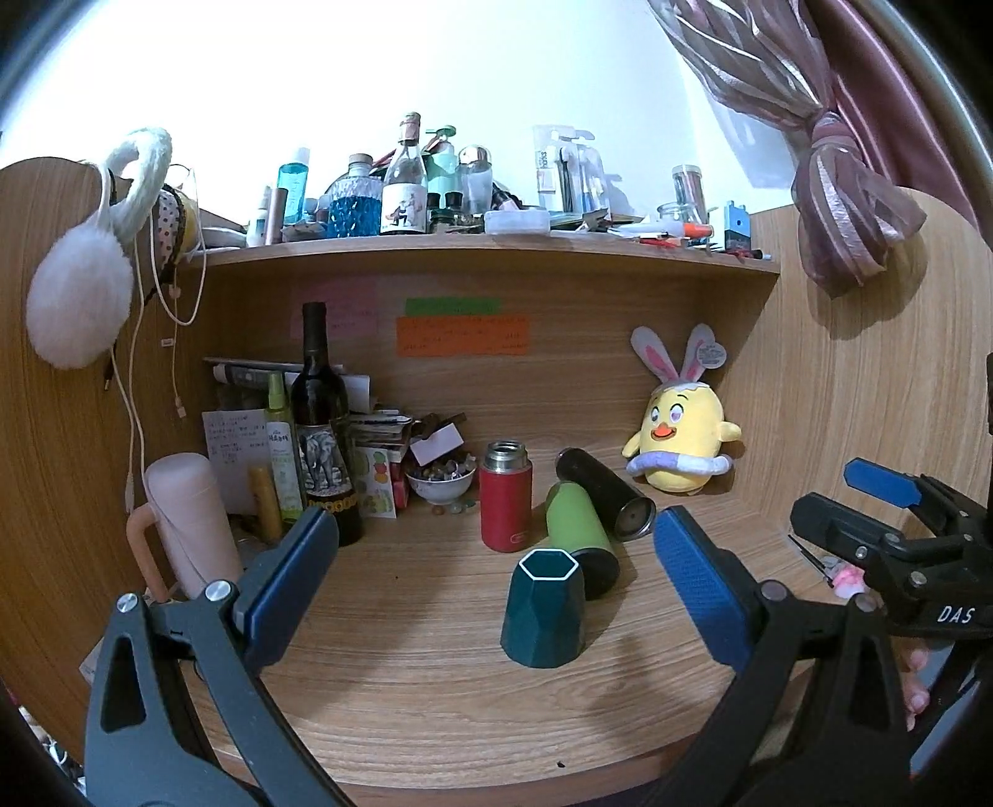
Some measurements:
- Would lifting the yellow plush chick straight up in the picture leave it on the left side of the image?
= no
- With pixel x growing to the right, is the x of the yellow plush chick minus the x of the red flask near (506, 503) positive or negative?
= positive
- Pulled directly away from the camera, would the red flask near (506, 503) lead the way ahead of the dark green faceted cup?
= yes
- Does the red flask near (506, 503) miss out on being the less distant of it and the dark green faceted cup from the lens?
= yes
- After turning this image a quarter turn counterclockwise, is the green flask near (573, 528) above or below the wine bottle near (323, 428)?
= above
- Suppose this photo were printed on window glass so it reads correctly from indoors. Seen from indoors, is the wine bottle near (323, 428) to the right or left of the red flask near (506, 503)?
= left
